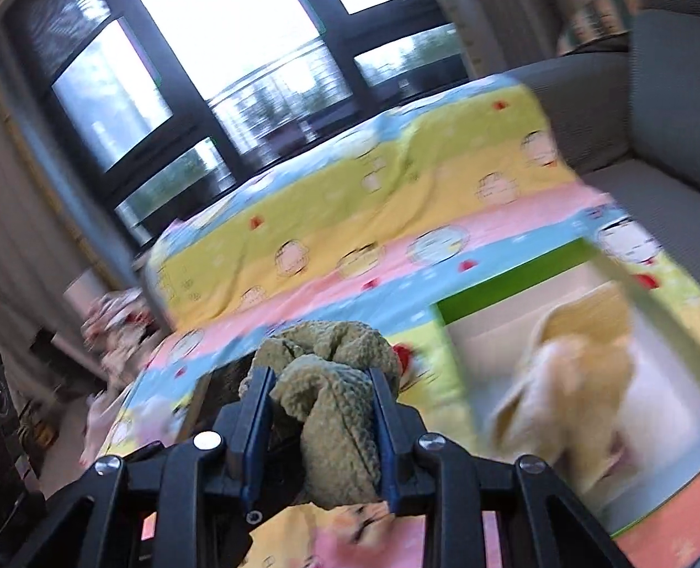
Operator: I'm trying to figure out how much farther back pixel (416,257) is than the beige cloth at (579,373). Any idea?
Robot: 34.6 centimetres
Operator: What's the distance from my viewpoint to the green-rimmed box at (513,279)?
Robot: 31.8 centimetres
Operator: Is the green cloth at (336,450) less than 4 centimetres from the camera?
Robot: Nope
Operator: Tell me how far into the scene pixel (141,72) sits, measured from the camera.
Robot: 98.6 centimetres
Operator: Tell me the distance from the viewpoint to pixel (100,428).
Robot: 59.8 centimetres
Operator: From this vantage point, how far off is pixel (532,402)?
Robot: 18.3 centimetres
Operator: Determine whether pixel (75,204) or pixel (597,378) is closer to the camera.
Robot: Pixel (597,378)
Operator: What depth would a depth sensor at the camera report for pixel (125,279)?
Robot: 114.6 centimetres
